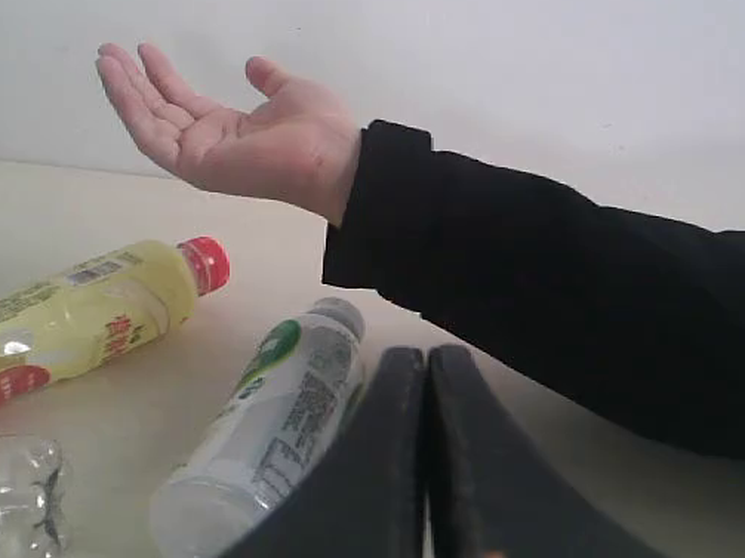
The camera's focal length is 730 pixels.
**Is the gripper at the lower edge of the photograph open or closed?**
The gripper appears to be closed.

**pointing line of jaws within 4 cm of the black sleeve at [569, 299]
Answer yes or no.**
No.

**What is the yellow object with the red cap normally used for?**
Holding a drink

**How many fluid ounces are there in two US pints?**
32 US fluid ounces

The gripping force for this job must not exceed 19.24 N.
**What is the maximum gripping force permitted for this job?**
19.24 N

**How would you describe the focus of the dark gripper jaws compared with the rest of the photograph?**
The dark gripper jaws appear blurrier than the hand and the bottles beyond them.

